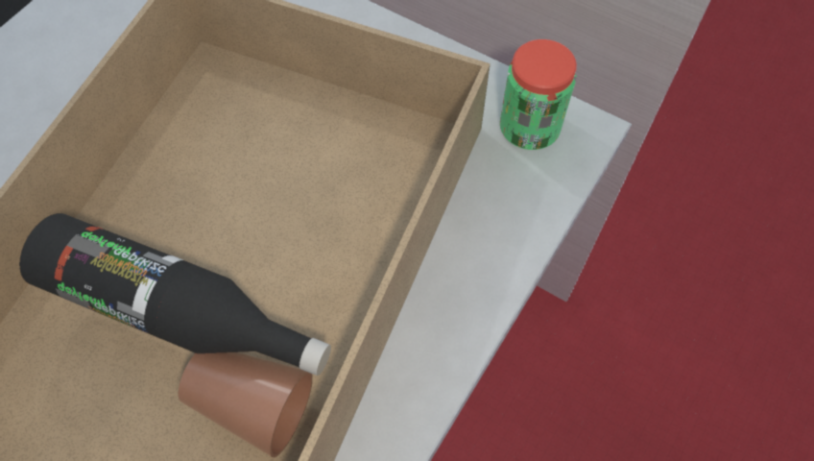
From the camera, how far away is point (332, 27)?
840mm

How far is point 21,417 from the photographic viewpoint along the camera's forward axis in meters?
0.737

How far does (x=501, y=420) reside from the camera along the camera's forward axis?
62.77 inches

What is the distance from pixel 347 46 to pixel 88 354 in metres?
0.446

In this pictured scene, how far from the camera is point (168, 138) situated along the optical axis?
0.897 m

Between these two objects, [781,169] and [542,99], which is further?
[781,169]

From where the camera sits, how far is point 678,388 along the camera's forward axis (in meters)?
1.624

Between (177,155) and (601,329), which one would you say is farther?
(601,329)

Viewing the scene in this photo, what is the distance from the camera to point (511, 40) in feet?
3.730

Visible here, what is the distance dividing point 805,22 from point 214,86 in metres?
1.897

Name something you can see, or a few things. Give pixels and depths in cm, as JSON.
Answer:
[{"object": "cup", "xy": [248, 397], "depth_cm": 66.3}, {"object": "jar", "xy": [538, 93], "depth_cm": 79.3}]

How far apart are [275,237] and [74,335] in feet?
0.772

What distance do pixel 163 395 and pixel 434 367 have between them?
279mm

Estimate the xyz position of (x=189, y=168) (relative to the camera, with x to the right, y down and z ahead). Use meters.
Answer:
(-0.261, -0.074, 0.877)

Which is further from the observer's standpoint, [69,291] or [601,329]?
[601,329]

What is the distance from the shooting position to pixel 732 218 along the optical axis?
1.825 metres

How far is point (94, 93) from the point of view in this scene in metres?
0.803

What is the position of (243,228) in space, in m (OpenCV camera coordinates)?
(-0.188, -0.003, 0.837)
